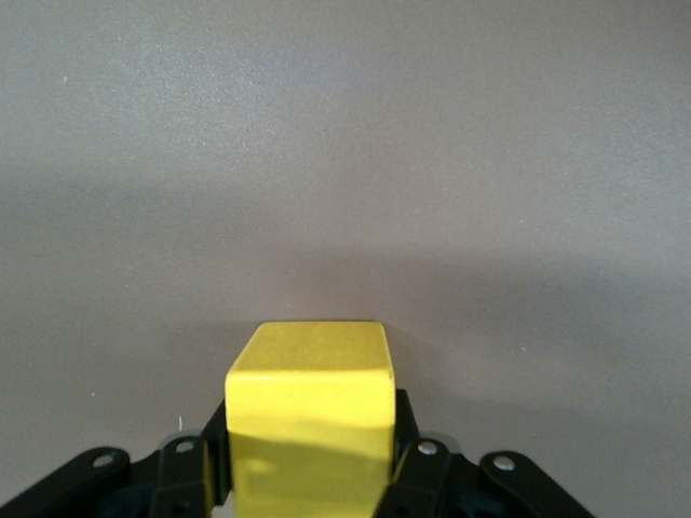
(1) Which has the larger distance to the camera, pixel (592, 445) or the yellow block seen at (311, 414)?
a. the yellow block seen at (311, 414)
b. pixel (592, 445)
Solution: b
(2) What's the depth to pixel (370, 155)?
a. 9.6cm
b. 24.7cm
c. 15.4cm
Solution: c
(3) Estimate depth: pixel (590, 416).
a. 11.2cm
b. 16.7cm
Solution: b
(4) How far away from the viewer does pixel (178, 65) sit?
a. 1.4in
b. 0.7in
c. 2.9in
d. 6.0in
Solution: d
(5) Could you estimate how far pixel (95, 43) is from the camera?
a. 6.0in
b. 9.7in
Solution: a
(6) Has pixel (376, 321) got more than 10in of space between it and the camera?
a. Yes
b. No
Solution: b
